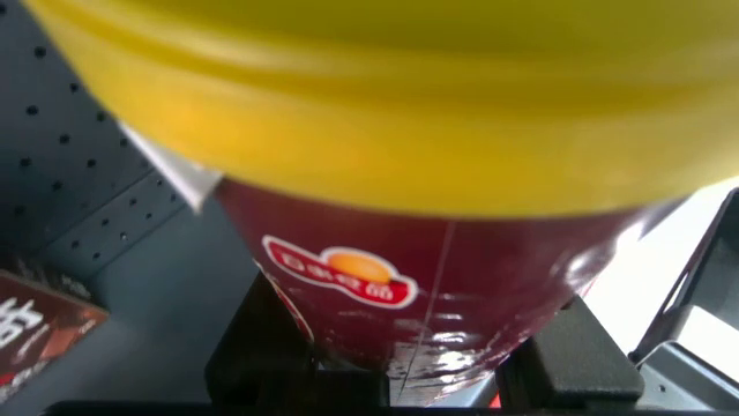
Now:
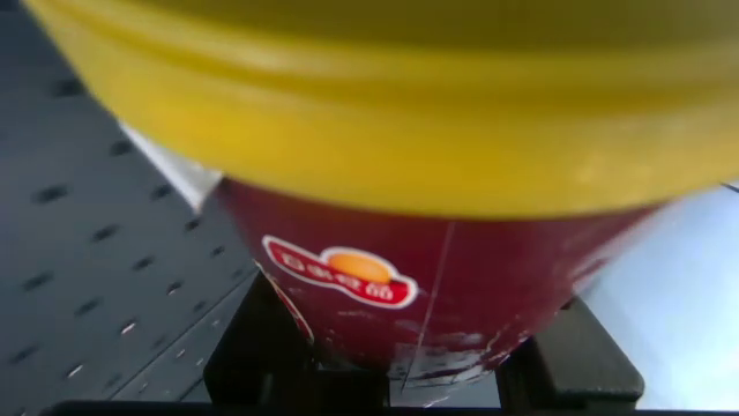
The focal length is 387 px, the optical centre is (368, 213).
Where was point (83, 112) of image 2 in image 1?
out of view
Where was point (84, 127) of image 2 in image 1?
out of view
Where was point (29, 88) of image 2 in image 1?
out of view
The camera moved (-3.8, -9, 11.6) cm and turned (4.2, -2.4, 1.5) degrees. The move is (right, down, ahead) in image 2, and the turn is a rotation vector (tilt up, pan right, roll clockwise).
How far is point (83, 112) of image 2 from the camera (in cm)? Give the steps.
Match in image 1: out of view, so can't triangulate
Estimated depth: about 11.9 cm
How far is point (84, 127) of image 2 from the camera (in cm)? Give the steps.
Match in image 1: out of view, so can't triangulate
Estimated depth: about 12.1 cm
